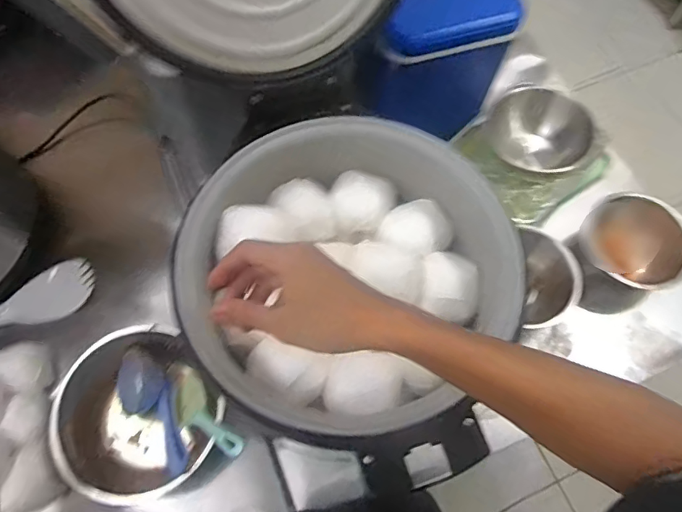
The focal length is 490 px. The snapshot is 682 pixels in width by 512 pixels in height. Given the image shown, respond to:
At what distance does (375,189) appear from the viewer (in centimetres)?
62.9

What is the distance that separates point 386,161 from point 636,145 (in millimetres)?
2144

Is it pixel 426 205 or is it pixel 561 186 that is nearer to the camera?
pixel 426 205

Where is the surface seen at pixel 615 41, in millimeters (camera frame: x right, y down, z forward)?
(1257, -979, 2237)

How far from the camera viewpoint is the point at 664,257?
80.7 centimetres

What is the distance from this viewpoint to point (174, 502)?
704 mm

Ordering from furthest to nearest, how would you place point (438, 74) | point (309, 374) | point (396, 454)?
1. point (438, 74)
2. point (309, 374)
3. point (396, 454)

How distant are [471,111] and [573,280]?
35.9 centimetres

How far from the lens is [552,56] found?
7.818 ft

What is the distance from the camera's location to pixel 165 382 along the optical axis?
740mm

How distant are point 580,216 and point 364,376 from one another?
62.8cm

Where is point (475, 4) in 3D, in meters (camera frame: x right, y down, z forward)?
(0.208, -0.389, 0.757)

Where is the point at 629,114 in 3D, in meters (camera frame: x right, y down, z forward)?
(1.341, -0.657, 2.268)

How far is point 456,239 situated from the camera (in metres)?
0.630

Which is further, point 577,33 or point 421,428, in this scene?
point 577,33

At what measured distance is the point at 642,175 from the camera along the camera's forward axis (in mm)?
2255

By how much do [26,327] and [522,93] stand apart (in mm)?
942

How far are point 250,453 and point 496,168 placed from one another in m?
0.680

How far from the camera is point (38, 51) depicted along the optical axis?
3.640 feet

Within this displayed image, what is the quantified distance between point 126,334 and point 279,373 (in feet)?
1.099

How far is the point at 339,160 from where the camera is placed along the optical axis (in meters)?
0.619

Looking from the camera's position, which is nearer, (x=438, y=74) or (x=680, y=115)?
(x=438, y=74)

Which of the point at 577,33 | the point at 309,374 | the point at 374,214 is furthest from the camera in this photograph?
the point at 577,33
